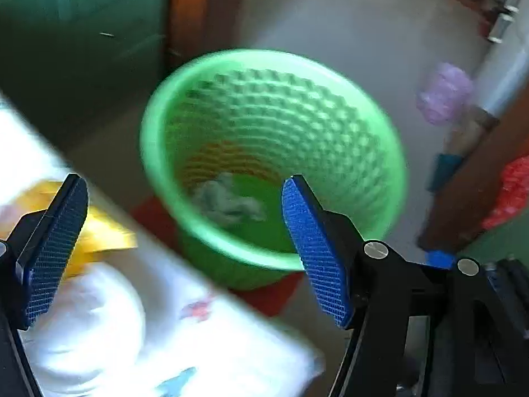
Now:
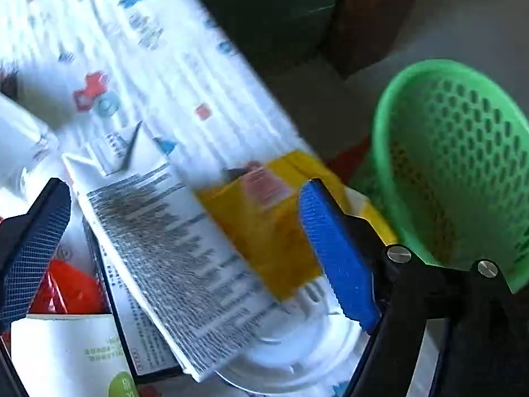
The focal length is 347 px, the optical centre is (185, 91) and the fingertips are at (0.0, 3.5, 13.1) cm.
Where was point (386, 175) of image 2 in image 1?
[163, 177]
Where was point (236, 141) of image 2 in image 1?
[10, 184]
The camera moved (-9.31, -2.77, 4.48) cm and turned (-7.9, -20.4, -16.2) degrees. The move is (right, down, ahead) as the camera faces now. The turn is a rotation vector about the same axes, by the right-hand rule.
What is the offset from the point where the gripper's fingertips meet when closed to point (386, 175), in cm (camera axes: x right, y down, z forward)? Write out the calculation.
Same point in image 1: (163, 177)
Lens distortion: too large to triangulate
Depth ≈ 23.8 cm
Right of the camera ≈ 16.1 cm
Down from the camera ≈ 6.7 cm
From the fingertips = (right, down, depth) − fingertips = (16.1, 6.7, 23.8) − (0.0, 3.5, 13.1) = (16.1, 3.2, 10.7) cm
Would the fingertips close on that exact spot? no
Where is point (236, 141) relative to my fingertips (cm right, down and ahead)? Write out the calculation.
Same point in image 1: (10, 184)
Lens distortion: too large to triangulate
Depth ≈ 24.3 cm
Right of the camera = (x − centre x) × depth / focal length = (236 − 185) × 24.3 / 347 = 3.6 cm
Down from the camera = (y − centre y) × depth / focal length = (141 − 91) × 24.3 / 347 = 3.5 cm
From the fingertips = (right, down, depth) − fingertips = (3.6, 3.5, 24.3) − (0.0, 3.5, 13.1) = (3.6, 0.0, 11.2) cm
Would the fingertips close on that exact spot? no
